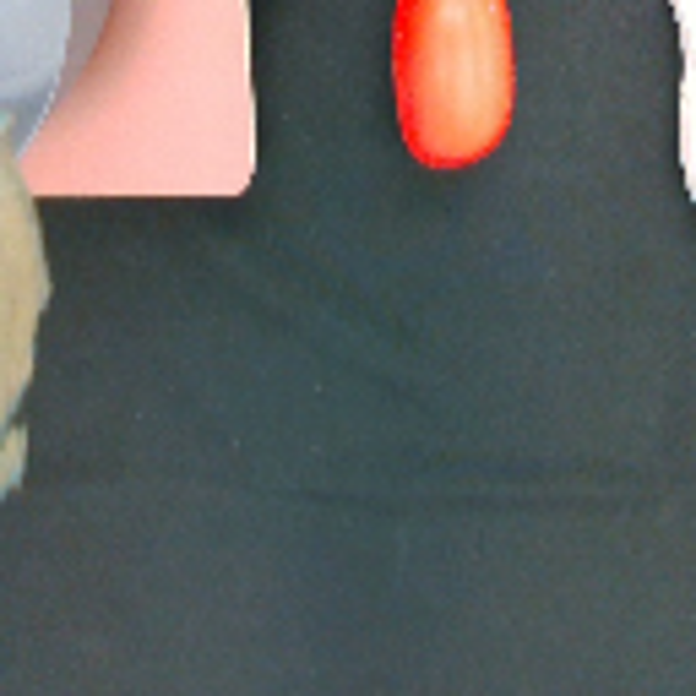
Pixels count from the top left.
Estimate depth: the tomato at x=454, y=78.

The depth is 27.0 centimetres.

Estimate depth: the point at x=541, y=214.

The depth is 33.4 centimetres.

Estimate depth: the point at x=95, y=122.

The depth is 27.1 centimetres.

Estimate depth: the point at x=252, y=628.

The depth is 40.4 centimetres.

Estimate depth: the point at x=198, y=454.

The depth is 36.7 centimetres.

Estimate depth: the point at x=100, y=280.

The depth is 33.3 centimetres.

